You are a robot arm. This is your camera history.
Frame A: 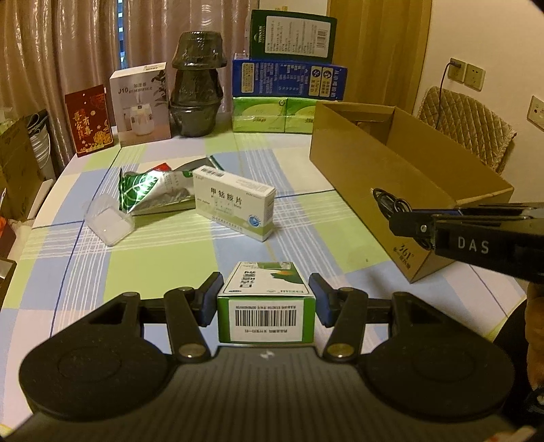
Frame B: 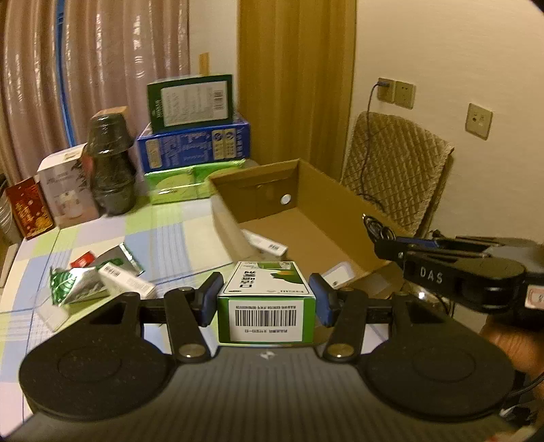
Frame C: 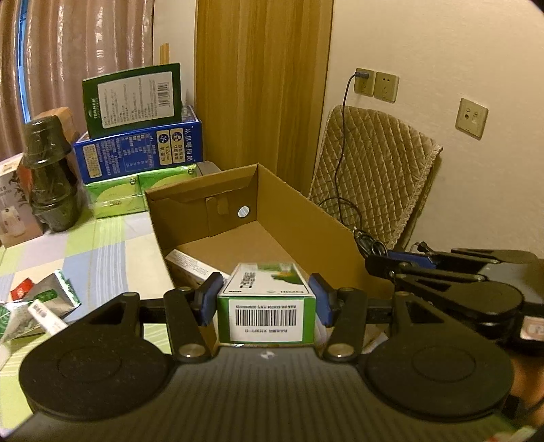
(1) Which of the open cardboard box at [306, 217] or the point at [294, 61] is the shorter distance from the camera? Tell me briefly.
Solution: Should be the open cardboard box at [306, 217].
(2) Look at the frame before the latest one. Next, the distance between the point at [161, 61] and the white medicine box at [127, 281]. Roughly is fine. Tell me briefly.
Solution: Roughly 138 cm.
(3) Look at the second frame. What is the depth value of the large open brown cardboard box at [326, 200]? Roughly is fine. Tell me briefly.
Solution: 51 cm, roughly.
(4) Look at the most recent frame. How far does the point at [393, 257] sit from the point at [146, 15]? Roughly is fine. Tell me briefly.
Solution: Roughly 152 cm in a straight line.
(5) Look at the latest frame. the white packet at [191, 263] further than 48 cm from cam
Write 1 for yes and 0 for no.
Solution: 0
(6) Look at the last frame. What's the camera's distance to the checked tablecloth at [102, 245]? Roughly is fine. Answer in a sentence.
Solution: It's about 43 cm away.
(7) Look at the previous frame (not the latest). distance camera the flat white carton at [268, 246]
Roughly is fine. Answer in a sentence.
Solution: The flat white carton at [268, 246] sits about 45 cm away.
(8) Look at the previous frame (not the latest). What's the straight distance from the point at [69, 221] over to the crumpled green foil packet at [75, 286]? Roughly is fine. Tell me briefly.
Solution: Looks like 29 cm.
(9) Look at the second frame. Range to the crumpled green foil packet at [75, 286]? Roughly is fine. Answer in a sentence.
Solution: It's about 34 cm away.
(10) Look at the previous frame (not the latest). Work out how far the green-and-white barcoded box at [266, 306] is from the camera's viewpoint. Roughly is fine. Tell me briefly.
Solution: 11 cm from the camera.
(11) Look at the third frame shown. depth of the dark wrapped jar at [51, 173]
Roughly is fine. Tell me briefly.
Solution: Looks like 38 cm.
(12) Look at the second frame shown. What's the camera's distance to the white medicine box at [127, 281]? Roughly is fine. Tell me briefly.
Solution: Around 33 cm.
